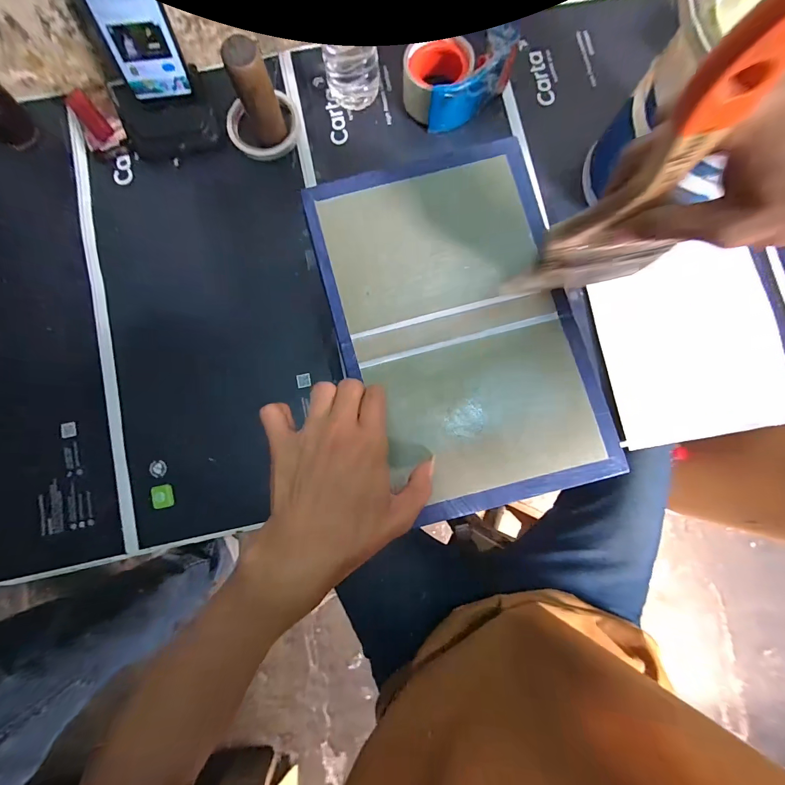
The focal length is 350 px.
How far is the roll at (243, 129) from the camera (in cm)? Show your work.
Edge pixels: (225, 124), (299, 124)
Actual size ≈ 10.0 cm
Size in the image = 299 - 225 = 74 px
Distance = focal length * actual size / size in the image = 350 * 10.0 / 74 = 47.3 cm
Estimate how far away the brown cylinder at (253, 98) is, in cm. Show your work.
Edge pixels: (233, 34), (275, 146)
Actual size ≈ 14.4 cm
Size in the image = sqrt((275 - 233)^2 + (146 - 34)^2) = 120 px
Distance = focal length * actual size / size in the image = 350 * 14.4 / 120 = 42.0 cm
